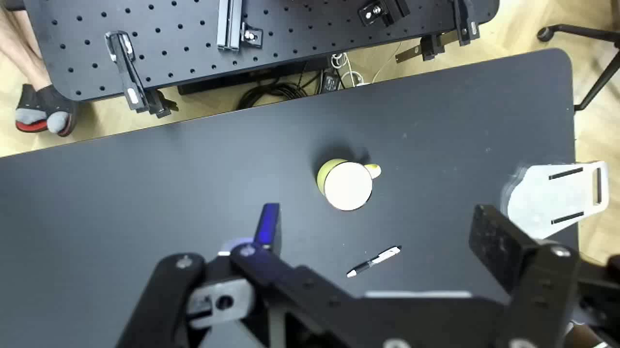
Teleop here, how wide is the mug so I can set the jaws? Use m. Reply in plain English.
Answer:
Approximately 0.107 meters.
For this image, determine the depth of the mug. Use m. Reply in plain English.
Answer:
It's roughly 0.658 meters from the lens.
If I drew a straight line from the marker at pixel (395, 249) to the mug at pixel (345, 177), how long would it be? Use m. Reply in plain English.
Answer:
approx 0.249 meters
